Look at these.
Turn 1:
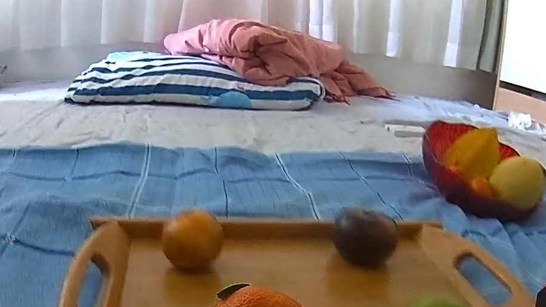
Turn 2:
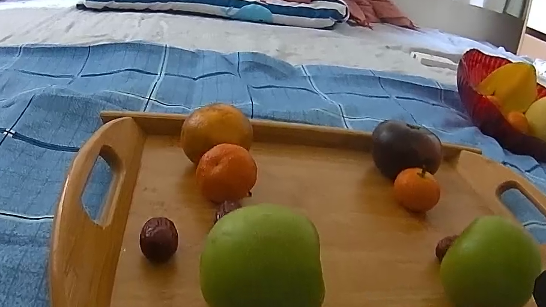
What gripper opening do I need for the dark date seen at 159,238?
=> Approximately 22 millimetres
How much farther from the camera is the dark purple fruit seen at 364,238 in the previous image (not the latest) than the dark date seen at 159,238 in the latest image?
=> 157 millimetres
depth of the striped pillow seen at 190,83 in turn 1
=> Approximately 1132 millimetres
